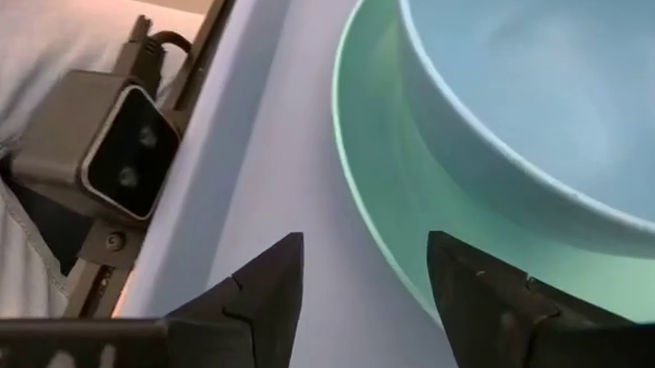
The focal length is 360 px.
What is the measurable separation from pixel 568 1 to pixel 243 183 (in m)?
0.17

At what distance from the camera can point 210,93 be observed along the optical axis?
16.2cm

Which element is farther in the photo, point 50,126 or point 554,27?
point 554,27

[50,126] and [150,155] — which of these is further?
[150,155]

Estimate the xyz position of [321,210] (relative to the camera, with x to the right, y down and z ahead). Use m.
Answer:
(-0.003, 0.012, 0.166)

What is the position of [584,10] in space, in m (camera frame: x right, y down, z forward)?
(0.114, -0.077, 0.159)

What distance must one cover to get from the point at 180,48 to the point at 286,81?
0.07 m

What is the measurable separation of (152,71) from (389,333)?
15.3 centimetres

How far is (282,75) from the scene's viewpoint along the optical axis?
0.632 ft

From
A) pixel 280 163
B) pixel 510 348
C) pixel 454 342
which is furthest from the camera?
pixel 280 163

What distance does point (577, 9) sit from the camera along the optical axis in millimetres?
159

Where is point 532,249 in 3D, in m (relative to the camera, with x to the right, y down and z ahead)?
(0.085, 0.027, 0.147)

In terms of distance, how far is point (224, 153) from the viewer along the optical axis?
16.2 cm

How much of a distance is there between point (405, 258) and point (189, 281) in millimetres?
85

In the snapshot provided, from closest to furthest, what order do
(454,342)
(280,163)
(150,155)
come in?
(454,342)
(150,155)
(280,163)

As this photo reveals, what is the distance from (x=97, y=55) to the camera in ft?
1.46

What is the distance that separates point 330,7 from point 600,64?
0.467 ft

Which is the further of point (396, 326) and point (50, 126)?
point (396, 326)

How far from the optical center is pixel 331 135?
180 millimetres

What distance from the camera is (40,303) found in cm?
37.7

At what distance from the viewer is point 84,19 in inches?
17.68

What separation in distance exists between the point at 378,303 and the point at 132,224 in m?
0.11

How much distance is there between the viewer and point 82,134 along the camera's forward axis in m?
0.12
